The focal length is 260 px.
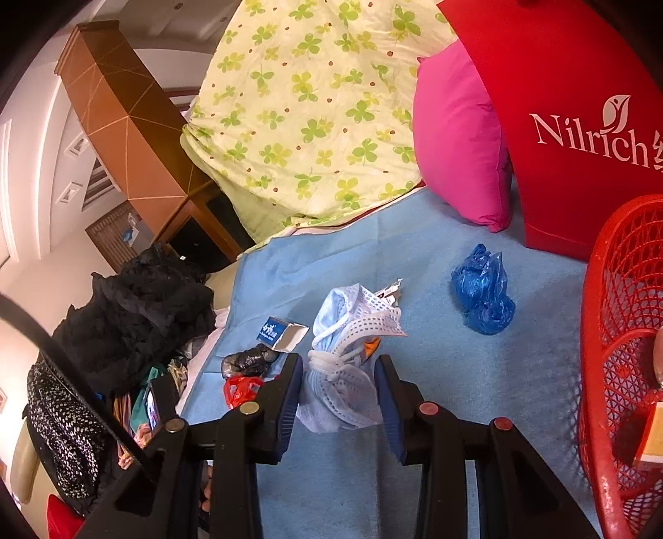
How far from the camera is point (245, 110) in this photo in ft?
2.73

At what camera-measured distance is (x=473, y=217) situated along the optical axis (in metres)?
0.37

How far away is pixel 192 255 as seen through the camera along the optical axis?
3.724ft

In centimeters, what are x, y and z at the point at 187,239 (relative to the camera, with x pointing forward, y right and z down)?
(107.8, -72.9, -25.7)

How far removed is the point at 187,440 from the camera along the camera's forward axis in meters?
0.06

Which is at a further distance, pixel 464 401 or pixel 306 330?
pixel 306 330

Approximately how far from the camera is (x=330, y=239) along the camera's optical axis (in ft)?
2.45

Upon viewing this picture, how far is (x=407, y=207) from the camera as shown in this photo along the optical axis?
60.7 centimetres

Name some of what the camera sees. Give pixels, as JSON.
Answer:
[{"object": "red mesh basket", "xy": [601, 332]}, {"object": "red Nilrich bag", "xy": [560, 125]}]

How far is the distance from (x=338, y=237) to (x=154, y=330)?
2.163 ft

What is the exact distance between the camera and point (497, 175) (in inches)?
11.99

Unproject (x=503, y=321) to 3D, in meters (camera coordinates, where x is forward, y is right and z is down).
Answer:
(0.217, 0.170, 0.030)

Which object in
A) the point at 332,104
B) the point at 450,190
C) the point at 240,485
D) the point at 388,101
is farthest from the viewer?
the point at 332,104

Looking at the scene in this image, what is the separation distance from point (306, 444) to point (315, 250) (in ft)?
1.79

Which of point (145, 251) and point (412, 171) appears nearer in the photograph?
point (412, 171)

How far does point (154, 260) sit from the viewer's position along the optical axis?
97.9cm

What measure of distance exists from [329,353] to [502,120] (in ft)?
0.91

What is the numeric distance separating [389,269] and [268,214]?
0.84 metres
